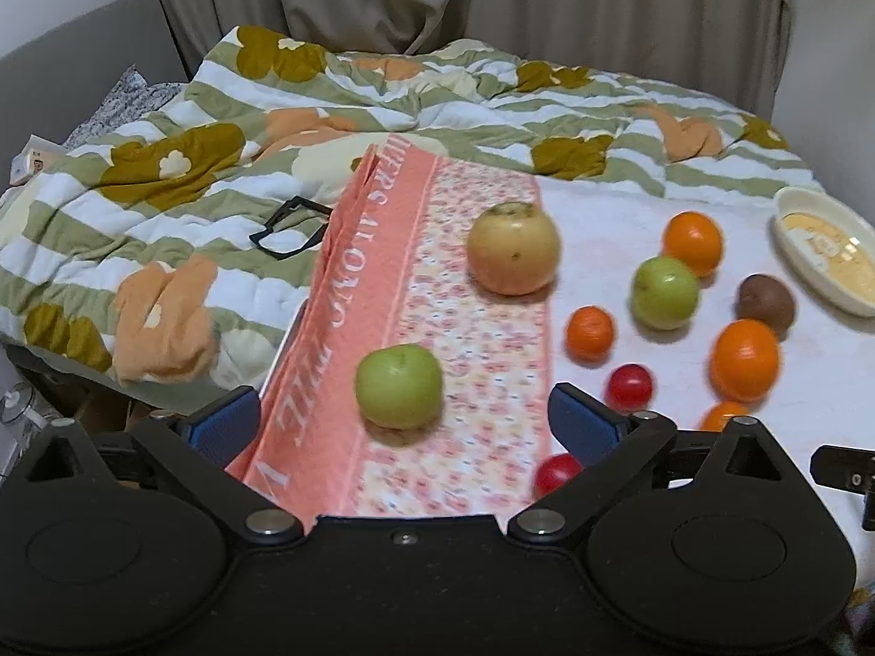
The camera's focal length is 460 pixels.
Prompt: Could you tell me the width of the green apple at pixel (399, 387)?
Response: Around 2.0 inches, I'd say.

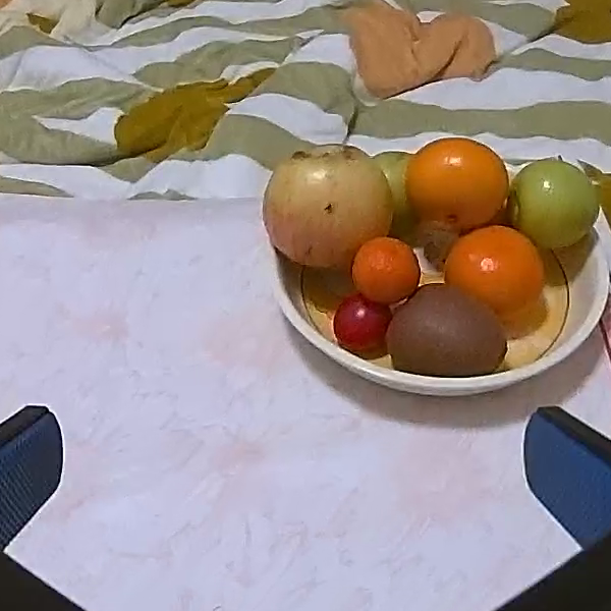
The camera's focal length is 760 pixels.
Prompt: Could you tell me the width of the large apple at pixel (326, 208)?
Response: Around 2.8 inches, I'd say.

